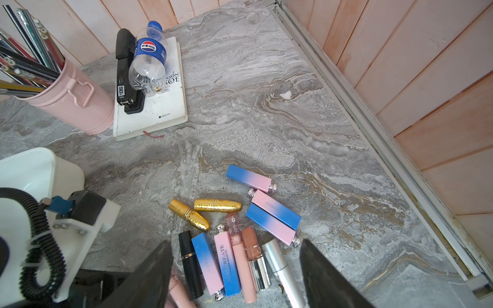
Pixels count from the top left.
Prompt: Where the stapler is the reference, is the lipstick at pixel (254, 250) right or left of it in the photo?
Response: right

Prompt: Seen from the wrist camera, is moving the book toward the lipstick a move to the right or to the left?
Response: right

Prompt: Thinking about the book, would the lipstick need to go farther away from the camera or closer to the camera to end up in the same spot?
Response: farther

